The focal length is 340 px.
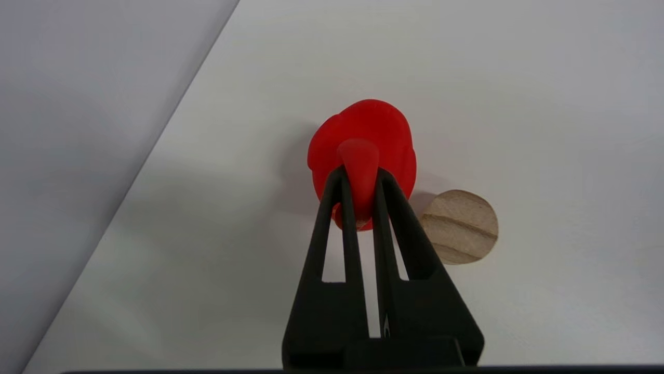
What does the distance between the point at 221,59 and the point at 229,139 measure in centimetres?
5.8

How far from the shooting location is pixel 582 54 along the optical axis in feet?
0.590

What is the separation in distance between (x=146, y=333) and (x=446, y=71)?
22.2 centimetres

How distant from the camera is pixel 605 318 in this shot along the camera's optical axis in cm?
14.8

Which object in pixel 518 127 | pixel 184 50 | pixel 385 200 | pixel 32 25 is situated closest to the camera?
pixel 385 200

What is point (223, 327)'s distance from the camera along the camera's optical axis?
176 millimetres

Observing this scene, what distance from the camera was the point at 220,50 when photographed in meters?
0.222

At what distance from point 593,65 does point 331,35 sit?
0.486 ft

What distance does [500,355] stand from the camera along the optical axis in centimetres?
15.1

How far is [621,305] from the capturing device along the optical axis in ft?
0.485

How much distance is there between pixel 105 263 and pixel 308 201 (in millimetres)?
126

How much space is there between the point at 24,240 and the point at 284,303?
0.134 m

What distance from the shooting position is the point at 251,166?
19.7cm

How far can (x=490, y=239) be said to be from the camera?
145mm

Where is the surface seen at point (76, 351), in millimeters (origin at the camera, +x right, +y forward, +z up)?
(-143, 186, -92)

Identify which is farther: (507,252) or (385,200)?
(507,252)

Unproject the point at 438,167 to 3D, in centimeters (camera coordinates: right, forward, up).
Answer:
(5.7, 17.8, 1.1)

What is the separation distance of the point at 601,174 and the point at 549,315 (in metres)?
0.075

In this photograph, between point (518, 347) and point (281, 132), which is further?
point (281, 132)

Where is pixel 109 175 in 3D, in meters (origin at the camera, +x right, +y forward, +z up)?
(-0.132, 0.199, 0.007)

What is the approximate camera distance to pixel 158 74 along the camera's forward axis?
205 mm

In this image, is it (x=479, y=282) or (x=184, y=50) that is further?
(x=184, y=50)

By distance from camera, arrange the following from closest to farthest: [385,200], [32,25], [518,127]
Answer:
[385,200]
[32,25]
[518,127]
